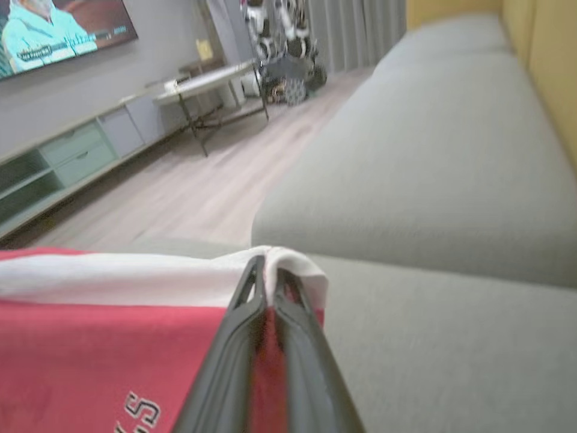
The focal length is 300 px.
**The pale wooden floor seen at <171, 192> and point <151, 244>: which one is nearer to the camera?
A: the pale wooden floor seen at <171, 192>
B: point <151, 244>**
B

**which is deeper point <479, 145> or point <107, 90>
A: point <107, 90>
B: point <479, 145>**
A

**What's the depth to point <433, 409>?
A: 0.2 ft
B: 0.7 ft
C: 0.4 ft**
B

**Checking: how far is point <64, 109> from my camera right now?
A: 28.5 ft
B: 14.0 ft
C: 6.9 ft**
C

